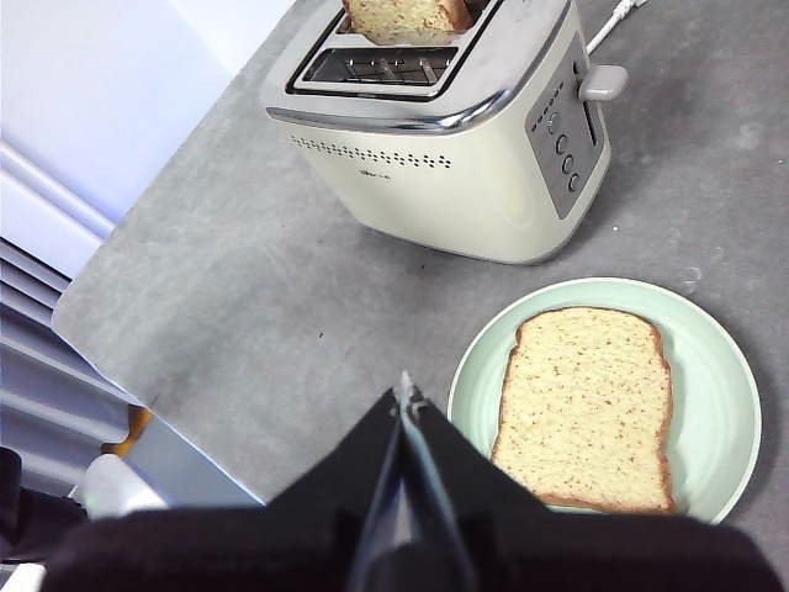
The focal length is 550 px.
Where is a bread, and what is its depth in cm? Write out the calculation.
Position in the image: (584, 413)
Edge pixels: (501, 406), (671, 411)
Apparent span = sqrt((671 - 501)^2 + (411 - 406)^2) = 170 px
Actual span ≈ 11.1 cm
Distance = focal length * actual span / apparent span = 550 * 11.1 / 170 = 35.9 cm
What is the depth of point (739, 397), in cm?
34.8
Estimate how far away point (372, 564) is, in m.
0.089
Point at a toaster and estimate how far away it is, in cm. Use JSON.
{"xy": [464, 144], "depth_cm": 36.3}
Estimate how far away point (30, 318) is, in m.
1.350
